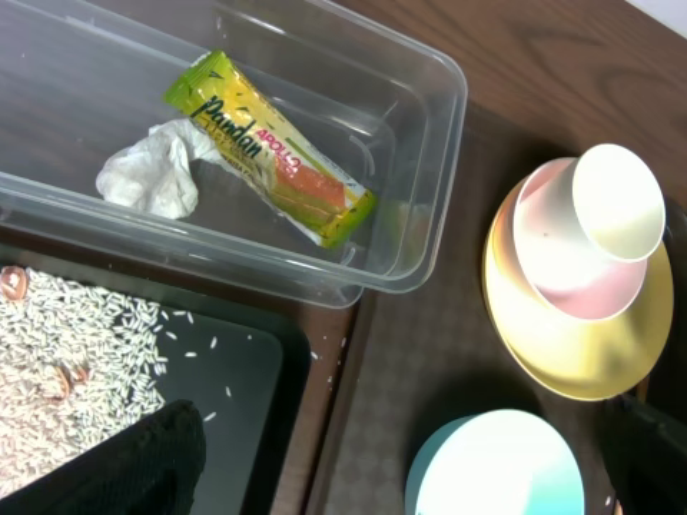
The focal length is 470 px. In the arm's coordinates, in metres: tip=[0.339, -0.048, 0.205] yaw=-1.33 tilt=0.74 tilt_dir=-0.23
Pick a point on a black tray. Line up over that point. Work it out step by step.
Black tray: at (256, 364)
Spot straight below the gripper: (266, 372)
Error right in the picture ≈ -0.006 m
Error up in the picture ≈ 0.006 m
Picture right, in the arm's axes = (cos(yaw), sin(yaw)) = (cos(-1.33), sin(-1.33)) = (0.238, -0.971)
Picture up, in the arm's axes = (-sin(yaw), cos(yaw)) = (0.971, 0.238)
Move = error right × picture right + error up × picture up = -0.006 × (0.238, -0.971) + 0.006 × (0.971, 0.238) = (0.004, 0.007) m
New position = tip + move = (0.339, -0.048) + (0.004, 0.007) = (0.343, -0.041) m
Distance to move = √(0.004² + 0.007²) = 0.008 m
Lined up before moving (within 0.02 m)? 0.008 < 0.02, so yes
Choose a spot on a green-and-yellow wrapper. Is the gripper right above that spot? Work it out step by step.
Green-and-yellow wrapper: at (301, 183)
Spot straight below the gripper: (266, 372)
Error right in the picture ≈ 0.013 m
Error up in the picture ≈ 0.118 m
Picture right, in the arm's axes = (cos(yaw), sin(yaw)) = (cos(-1.33), sin(-1.33)) = (0.238, -0.971)
Picture up, in the arm's axes = (-sin(yaw), cos(yaw)) = (0.971, 0.238)
Move = error right × picture right + error up × picture up = 0.013 × (0.238, -0.971) + 0.118 × (0.971, 0.238) = (0.118, 0.015) m
New position = tip + move = (0.339, -0.048) + (0.118, 0.015) = (0.457, -0.033) m
Distance to move = √(0.118² + 0.015²) = 0.119 m
Lined up (within 0.02 m)? 0.119 ≥ 0.02, so no
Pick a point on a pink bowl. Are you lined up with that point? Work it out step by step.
Pink bowl: at (590, 285)
Spot straight below the gripper: (266, 372)
Error right in the picture ≈ 0.238 m
Error up in the picture ≈ 0.065 m
Picture right, in the arm's axes = (cos(yaw), sin(yaw)) = (cos(-1.33), sin(-1.33)) = (0.238, -0.971)
Picture up, in the arm's axes = (-sin(yaw), cos(yaw)) = (0.971, 0.238)
Move = error right × picture right + error up × picture up = 0.238 × (0.238, -0.971) + 0.065 × (0.971, 0.238) = (0.120, -0.216) m
New position = tip + move = (0.339, -0.048) + (0.120, -0.216) = (0.459, -0.264) m
Distance to move = √(0.120² + (-0.216)²) = 0.247 m
Lined up (within 0.02 m)? 0.247 ≥ 0.02, so no
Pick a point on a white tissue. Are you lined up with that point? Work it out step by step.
White tissue: at (145, 180)
Spot straight below the gripper: (266, 372)
Error right in the picture ≈ -0.073 m
Error up in the picture ≈ 0.102 m
Picture right, in the arm's axes = (cos(yaw), sin(yaw)) = (cos(-1.33), sin(-1.33)) = (0.238, -0.971)
Picture up, in the arm's axes = (-sin(yaw), cos(yaw)) = (0.971, 0.238)
Move = error right × picture right + error up × picture up = -0.073 × (0.238, -0.971) + 0.102 × (0.971, 0.238) = (0.082, 0.095) m
New position = tip + move = (0.339, -0.048) + (0.082, 0.095) = (0.421, 0.047) m
Distance to move = √(0.082² + 0.095²) = 0.125 m
Lined up (within 0.02 m)? 0.125 ≥ 0.02, so no
